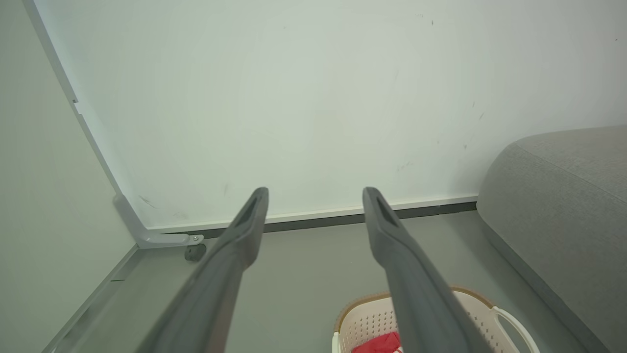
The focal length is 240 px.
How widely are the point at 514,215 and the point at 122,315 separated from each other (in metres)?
1.009

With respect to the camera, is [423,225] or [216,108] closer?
[216,108]

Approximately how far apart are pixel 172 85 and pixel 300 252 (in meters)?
0.583

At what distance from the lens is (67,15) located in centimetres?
48.8

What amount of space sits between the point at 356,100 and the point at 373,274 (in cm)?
47.8

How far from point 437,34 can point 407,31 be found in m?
0.077

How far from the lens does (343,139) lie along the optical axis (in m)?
0.681

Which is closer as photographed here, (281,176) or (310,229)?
(281,176)

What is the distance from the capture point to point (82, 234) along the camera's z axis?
539mm

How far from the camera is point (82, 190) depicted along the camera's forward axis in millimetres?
550

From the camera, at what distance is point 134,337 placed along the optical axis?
52.9 centimetres

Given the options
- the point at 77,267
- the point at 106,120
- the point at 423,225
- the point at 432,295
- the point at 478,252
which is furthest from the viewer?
the point at 423,225

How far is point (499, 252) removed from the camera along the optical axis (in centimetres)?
66.8

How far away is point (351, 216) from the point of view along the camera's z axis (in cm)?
81.3

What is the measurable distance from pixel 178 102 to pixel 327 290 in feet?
2.067

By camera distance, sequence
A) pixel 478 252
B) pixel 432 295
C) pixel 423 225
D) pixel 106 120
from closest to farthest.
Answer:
pixel 432 295, pixel 106 120, pixel 478 252, pixel 423 225

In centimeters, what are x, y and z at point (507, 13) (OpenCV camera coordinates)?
(47.5, -42.7, 54.8)

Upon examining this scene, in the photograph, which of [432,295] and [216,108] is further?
[216,108]

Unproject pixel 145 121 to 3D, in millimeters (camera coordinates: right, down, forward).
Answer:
(-457, -175, 619)

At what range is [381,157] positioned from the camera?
714 millimetres

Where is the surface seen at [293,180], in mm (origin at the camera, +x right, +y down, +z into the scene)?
(-66, -19, 732)

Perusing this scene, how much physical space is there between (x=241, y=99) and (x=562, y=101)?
0.931m

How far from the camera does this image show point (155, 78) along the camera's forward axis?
0.572m
